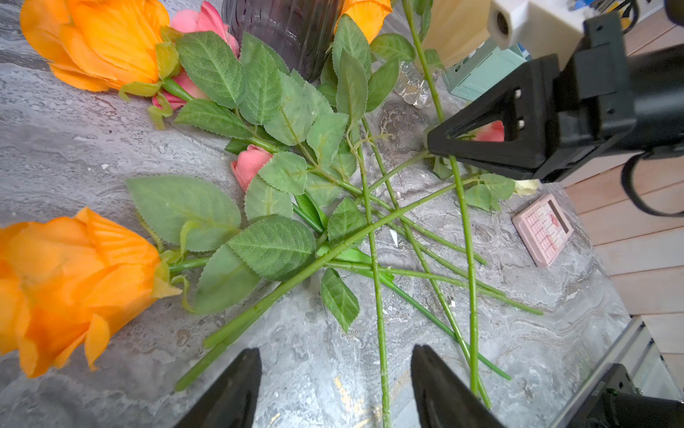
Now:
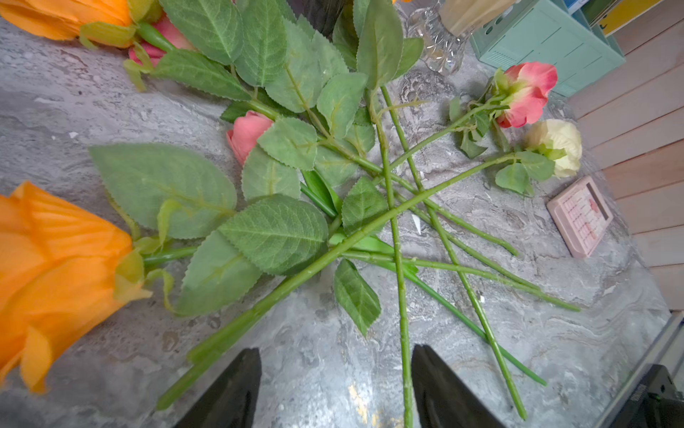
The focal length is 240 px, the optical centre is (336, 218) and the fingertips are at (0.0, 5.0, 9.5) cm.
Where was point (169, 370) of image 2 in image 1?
[182, 361]
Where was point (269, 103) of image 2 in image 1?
[266, 137]
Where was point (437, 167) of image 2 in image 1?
[412, 188]
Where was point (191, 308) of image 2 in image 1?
[203, 308]
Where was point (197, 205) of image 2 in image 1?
[208, 224]
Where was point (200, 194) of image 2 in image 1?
[211, 215]
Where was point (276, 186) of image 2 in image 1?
[273, 208]
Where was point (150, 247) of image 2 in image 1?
[174, 258]
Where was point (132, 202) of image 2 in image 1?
[158, 222]
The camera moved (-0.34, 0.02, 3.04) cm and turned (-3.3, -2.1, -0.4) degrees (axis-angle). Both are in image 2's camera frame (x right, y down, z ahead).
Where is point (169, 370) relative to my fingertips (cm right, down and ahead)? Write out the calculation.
Same point in image 1: (182, 361)
Lens distortion: small
Without the rotation = (182, 361) rotated by (3.3, 2.1, 0.4) degrees = (198, 339)
Shift in y = 339 - 370 = -31 px
Pixels from centre = 339 - 218 = 121 px
Depth = (focal length · move down - pixels from centre · move ahead) / shift = (240 · 0.02 - 121 · 3.04) / (-31) = (4.8 - 367.84) / (-31) = -363.04 / (-31) = 11.7 cm
Right of the camera ≈ -8.2 cm
Down from the camera ≈ 6.9 cm
Offset = (right, down, depth) - fingertips = (-8.2, 6.9, 11.7) - (0.0, 5.0, 9.5) = (-8.2, 1.9, 2.2) cm
Between the fingers? no
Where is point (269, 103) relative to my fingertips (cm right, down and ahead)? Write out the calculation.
Same point in image 1: (266, 137)
Lens distortion: small
Without the rotation = (266, 137) rotated by (3.3, 2.1, 0.4) degrees = (275, 122)
Shift in y = 122 - 103 = 19 px
Pixels from centre = 122 - 218 = -96 px
Depth = (focal length · move down - pixels from centre · move ahead) / shift = (240 · 0.02 - (-96) · 3.04) / 19 = (4.8 - (-291.84)) / 19 = 296.64 / 19 = 15.6 cm
Right of the camera ≈ -4.3 cm
Down from the camera ≈ -7.0 cm
Offset = (right, down, depth) - fingertips = (-4.3, -7.0, 15.6) - (0.0, 5.0, 9.5) = (-4.3, -12.0, 6.1) cm
Between the fingers? no
